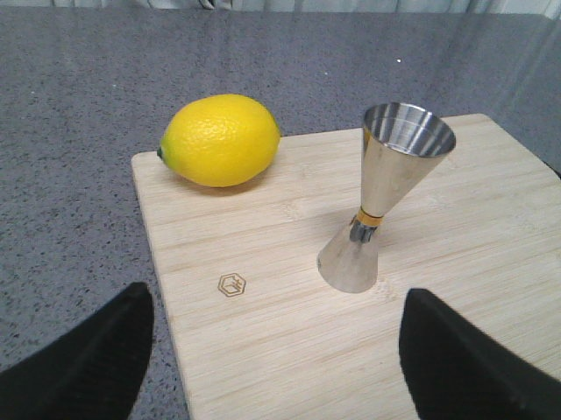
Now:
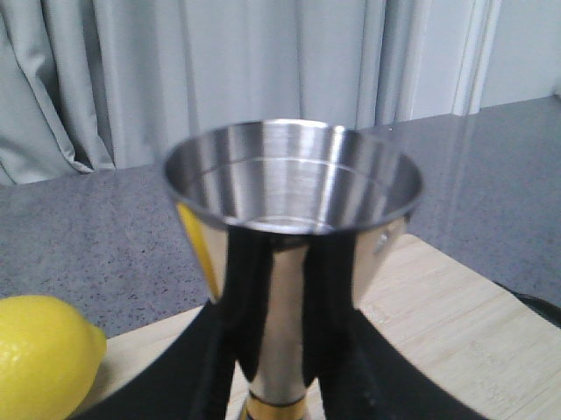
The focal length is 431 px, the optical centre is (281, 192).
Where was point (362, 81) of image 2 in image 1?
out of view
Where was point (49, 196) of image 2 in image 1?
[183, 24]
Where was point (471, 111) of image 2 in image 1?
[560, 16]
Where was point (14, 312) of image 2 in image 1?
[243, 101]
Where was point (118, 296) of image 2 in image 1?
hidden
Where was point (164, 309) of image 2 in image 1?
[291, 130]
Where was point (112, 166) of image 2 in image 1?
[230, 7]
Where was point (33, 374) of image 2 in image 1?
[256, 140]
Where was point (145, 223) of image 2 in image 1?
[266, 64]
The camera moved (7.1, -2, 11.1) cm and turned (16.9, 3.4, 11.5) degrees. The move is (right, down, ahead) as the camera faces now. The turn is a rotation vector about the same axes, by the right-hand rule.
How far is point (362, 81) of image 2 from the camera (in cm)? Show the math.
In image 1: out of view, so can't triangulate
Estimated depth ≈ 73.5 cm
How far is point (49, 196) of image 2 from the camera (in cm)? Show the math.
In image 1: (183, 24)
Lens distortion: small
Corrected for the turn = (183, 24) rotated by (-16.9, -3.4, -11.5) degrees = (144, 180)
Parallax in x = 144 − 49 = 95 px
Pixels from centre = 144 − 281 = -137 px
Depth = (focal length × move right − pixels from centre × move ahead) ÷ parallax = (431 × 7.1 − (-137) × 11.1) ÷ 95 = (3060.1 − (-1520.7)) ÷ 95 = 4580.8 ÷ 95 = 48.2 cm
